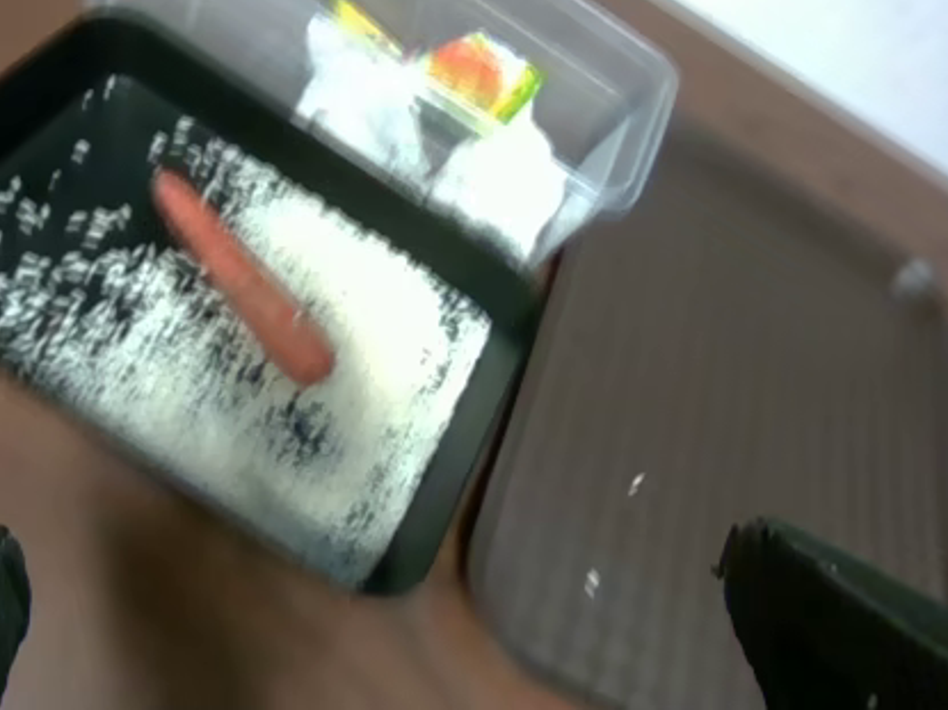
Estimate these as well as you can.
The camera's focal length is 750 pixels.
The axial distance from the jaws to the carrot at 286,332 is 8.8 in.
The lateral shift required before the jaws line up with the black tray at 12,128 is 6.7 in left.
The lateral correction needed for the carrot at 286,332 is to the left.
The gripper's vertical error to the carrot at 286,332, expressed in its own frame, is 3.5 in down.
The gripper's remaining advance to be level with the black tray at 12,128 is 11.1 in.
